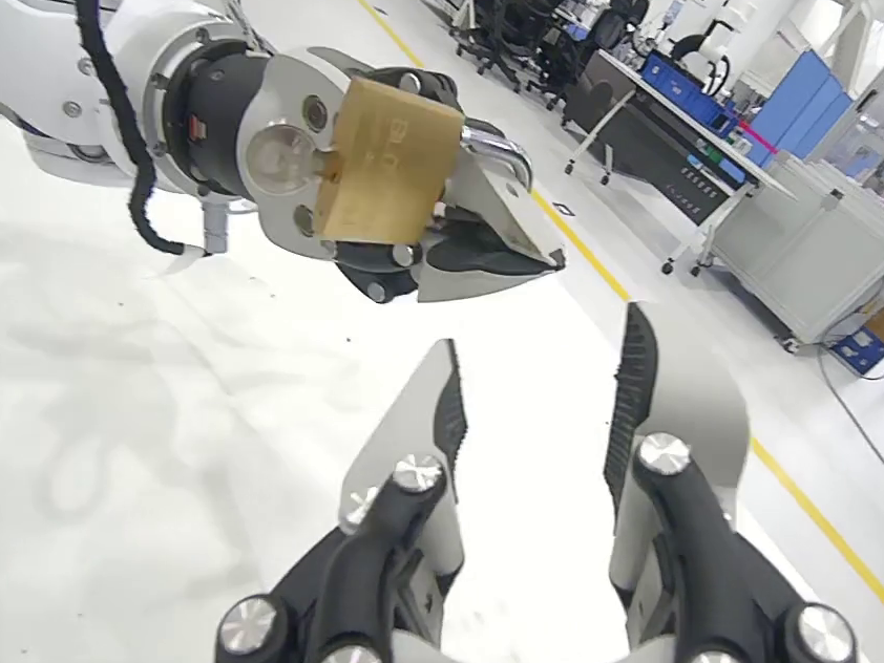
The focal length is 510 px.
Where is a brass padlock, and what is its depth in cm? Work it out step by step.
Location: (396, 141)
Edge pixels: (371, 242), (407, 92)
Apparent size = √((407 - 371)² + (242 - 92)²) = 154 px
True size ≈ 4.9 cm
Distance = focal length × true size / apparent size = 510 × 4.9 / 154 = 16.2 cm
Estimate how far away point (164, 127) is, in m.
0.191
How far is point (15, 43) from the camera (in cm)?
18.0
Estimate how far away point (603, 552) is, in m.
0.371
